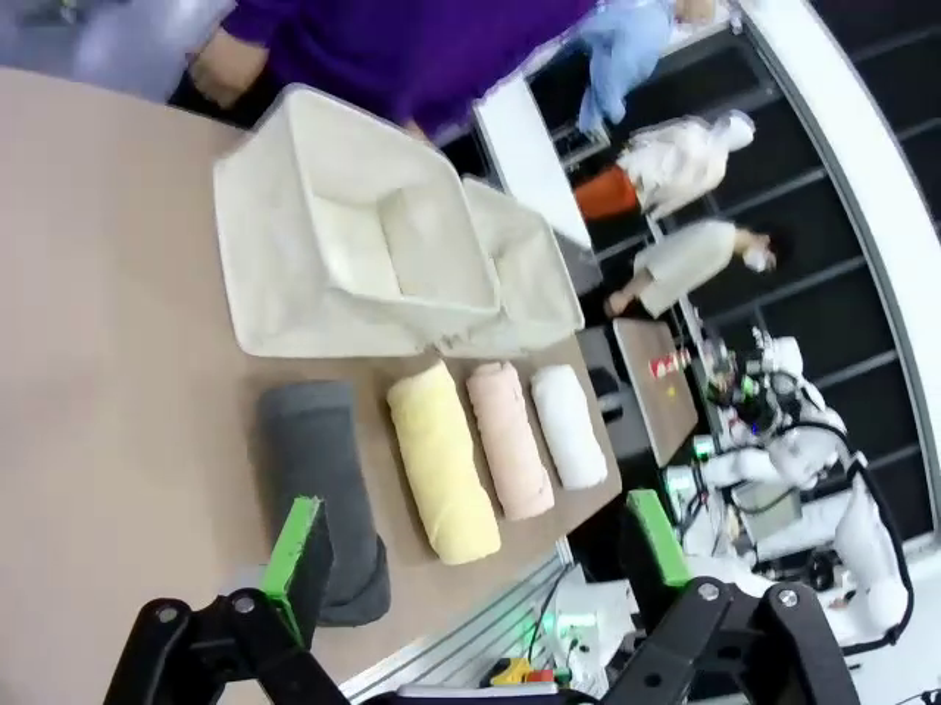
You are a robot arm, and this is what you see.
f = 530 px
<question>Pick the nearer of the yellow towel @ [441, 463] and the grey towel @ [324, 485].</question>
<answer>Between the yellow towel @ [441, 463] and the grey towel @ [324, 485], the one more in the foreground is the grey towel.</answer>
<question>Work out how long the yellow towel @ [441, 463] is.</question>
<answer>The maximum extent of the yellow towel @ [441, 463] is roughly 21.2 centimeters.</answer>
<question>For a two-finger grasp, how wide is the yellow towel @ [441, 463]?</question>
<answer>Side to side, the width of the yellow towel @ [441, 463] is about 7.7 centimeters.</answer>
